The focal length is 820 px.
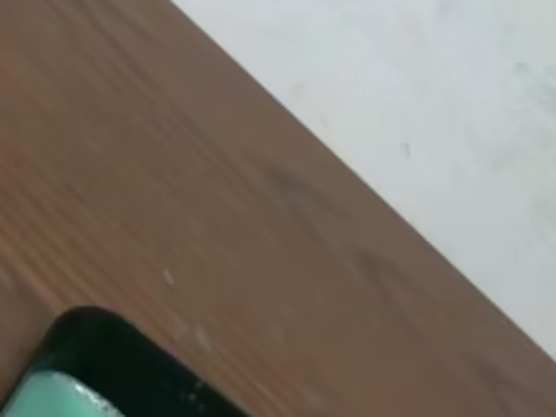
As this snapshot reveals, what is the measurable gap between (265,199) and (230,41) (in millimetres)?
167

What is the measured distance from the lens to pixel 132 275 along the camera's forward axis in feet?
1.287

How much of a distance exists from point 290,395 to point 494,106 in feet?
0.970

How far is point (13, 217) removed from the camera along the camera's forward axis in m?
0.360

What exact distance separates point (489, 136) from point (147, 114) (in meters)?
0.260

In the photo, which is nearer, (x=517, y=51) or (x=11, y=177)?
(x=11, y=177)

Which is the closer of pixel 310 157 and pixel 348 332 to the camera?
pixel 348 332

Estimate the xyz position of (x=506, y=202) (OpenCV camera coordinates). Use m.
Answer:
(0.168, -0.004, 0.633)

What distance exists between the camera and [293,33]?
0.622 m

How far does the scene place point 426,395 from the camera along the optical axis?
1.660 feet

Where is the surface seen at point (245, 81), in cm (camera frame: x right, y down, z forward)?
(-2.7, -9.6, 62.6)

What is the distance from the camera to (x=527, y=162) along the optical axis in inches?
24.34

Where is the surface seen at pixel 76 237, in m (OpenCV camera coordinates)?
(-0.096, 0.014, 0.381)

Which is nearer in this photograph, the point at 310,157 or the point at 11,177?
the point at 11,177

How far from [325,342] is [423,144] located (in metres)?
0.221

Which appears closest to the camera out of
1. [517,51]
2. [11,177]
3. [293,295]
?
[11,177]

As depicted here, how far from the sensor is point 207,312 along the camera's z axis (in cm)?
41.4

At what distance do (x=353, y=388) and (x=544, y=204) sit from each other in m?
0.249

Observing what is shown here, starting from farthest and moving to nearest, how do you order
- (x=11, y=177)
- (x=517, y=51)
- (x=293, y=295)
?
(x=517, y=51), (x=293, y=295), (x=11, y=177)

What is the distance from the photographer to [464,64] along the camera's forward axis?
23.70 inches

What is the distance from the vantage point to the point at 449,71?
0.606 meters

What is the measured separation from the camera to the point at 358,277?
0.544m

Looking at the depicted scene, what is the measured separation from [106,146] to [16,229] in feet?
0.334
